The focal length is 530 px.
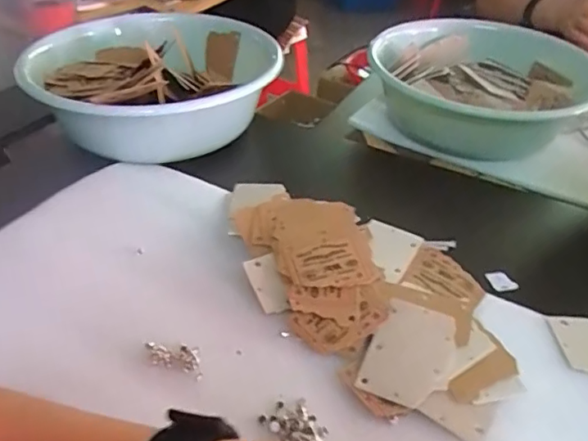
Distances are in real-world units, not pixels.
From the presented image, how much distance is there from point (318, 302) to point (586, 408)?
21.0cm

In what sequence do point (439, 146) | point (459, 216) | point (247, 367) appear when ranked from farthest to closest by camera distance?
1. point (439, 146)
2. point (459, 216)
3. point (247, 367)

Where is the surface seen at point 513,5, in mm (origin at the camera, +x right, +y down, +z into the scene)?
(507, -501, 1264)

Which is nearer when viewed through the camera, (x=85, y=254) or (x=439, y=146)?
(x=85, y=254)

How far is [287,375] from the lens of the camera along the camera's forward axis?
0.396 metres

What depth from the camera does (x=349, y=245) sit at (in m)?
0.461

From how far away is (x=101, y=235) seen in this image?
1.589 feet

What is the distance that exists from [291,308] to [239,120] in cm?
25.7

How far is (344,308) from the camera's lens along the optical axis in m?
0.427

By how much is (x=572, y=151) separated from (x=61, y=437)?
0.757 m

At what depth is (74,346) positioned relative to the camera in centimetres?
40.0

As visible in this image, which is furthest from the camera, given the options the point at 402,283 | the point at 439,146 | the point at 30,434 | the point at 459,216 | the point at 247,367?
the point at 439,146

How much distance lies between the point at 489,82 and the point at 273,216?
45.4cm

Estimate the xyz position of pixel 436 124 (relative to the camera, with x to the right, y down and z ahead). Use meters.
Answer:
(0.188, -0.128, 0.720)

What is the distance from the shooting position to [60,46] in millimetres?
702

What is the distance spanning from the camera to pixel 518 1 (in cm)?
125.9

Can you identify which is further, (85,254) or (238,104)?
(238,104)

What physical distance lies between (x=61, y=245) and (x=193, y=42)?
473 millimetres

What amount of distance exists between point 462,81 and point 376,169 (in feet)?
0.749

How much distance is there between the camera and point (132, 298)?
43.7 cm

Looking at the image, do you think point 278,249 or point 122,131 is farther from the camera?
point 122,131

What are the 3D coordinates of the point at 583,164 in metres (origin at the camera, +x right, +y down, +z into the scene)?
(0.407, -0.080, 0.777)

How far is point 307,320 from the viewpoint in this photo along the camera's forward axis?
42.2 cm
